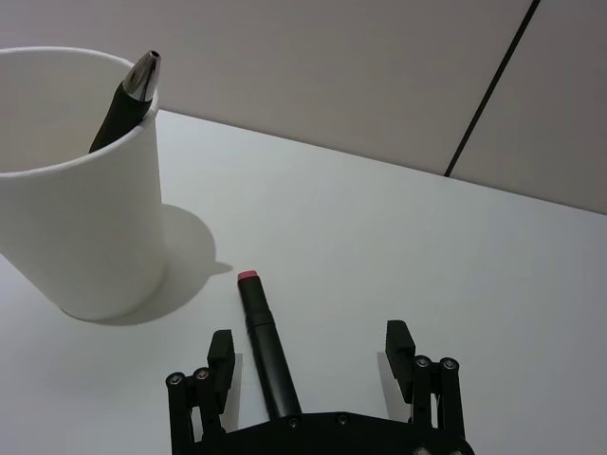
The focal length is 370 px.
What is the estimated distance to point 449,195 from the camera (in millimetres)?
303

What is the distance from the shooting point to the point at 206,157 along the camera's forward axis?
29.8 centimetres

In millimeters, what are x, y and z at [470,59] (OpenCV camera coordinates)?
(114, -113, 249)

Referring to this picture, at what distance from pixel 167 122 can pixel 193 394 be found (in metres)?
0.245

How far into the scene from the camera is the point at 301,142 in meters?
0.324

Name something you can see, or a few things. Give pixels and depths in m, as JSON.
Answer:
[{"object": "black pen", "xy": [260, 346], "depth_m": 0.192}, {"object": "white paper cup", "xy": [81, 190], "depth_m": 0.127}, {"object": "counter", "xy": [455, 276], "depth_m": 0.254}]

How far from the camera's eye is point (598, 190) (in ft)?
0.981

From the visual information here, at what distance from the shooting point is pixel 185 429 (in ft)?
0.404

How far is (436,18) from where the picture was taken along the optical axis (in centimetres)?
23.5

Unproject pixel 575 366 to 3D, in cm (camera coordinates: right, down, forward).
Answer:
(16.4, 8.3, 22.2)

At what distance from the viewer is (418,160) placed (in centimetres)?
31.7

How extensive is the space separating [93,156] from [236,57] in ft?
0.642

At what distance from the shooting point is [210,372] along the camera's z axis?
0.144m

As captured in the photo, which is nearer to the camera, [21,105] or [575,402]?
[21,105]

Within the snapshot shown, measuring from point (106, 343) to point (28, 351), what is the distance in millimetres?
37

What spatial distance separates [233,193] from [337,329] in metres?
0.126

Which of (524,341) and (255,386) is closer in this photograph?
(255,386)
